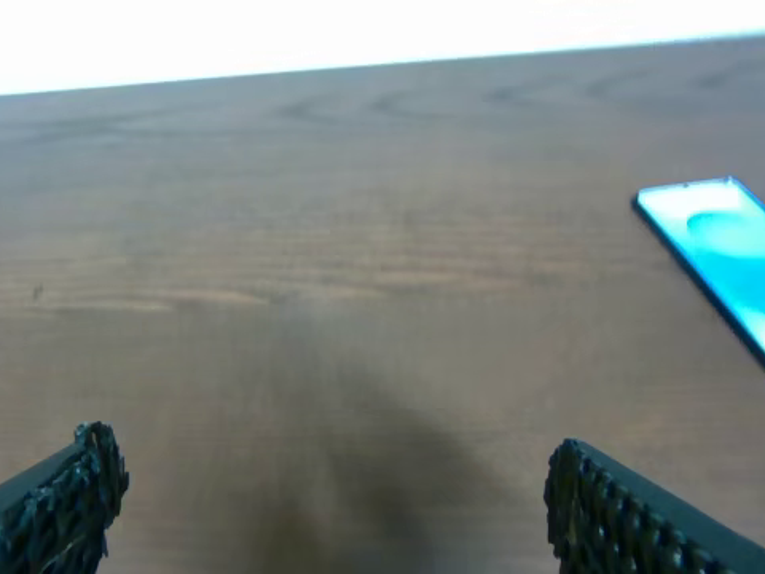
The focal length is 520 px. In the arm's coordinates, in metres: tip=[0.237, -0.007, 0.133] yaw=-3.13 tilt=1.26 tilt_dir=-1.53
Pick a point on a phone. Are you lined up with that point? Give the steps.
Phone: at (764, 276)
Going straight down, the gripper lands: below the image
Offset right in the image ~ 0.239 m
Offset up in the image ~ 0.174 m
Image right, in the arm's axes = (cos(yaw), sin(yaw)) = (cos(-3.13), sin(-3.13)) = (-1.000, -0.012)
Image up, in the arm's axes = (-sin(yaw), cos(yaw)) = (0.012, -1.000)
Move = offset right * image right + offset up * image up = 0.239 * (-1.000, -0.012) + 0.174 * (0.012, -1.000) = (-0.237, -0.177) m
Target = tip + move = (0.237, -0.007) + (-0.237, -0.177) = (0.000, -0.184) m
Distance to move = sqrt((-0.237)**2 + (-0.177)**2) = 0.296 m
Lined up (within 0.02 m)? 0.296 >= 0.02, so no
